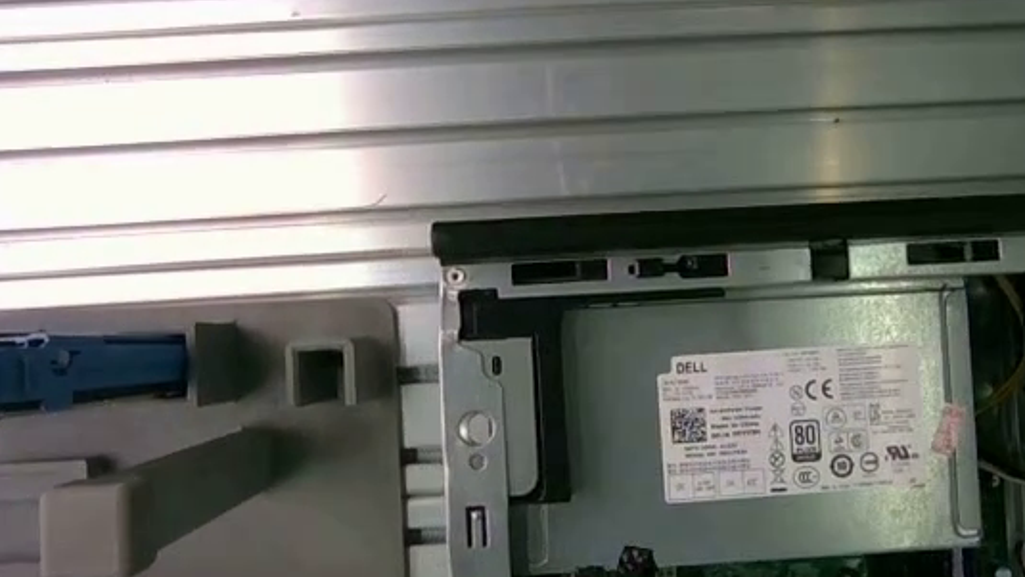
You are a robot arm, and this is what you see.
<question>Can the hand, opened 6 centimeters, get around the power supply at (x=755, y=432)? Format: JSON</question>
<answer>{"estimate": false}</answer>
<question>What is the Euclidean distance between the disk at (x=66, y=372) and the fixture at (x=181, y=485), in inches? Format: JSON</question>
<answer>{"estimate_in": 2.2}</answer>
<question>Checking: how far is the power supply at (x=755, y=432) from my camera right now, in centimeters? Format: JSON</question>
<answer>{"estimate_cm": 22.0}</answer>
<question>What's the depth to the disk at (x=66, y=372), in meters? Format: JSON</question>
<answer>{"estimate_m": 0.248}</answer>
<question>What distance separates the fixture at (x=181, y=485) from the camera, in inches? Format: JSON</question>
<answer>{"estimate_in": 10.6}</answer>
